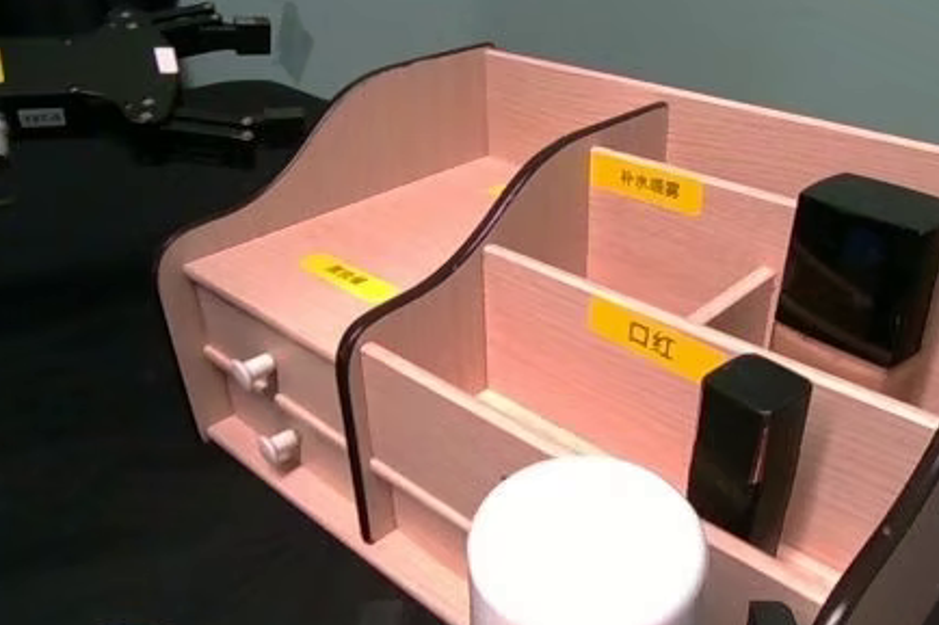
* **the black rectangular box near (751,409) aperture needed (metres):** 0.024
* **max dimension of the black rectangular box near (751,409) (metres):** 0.043
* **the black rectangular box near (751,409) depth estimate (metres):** 0.188
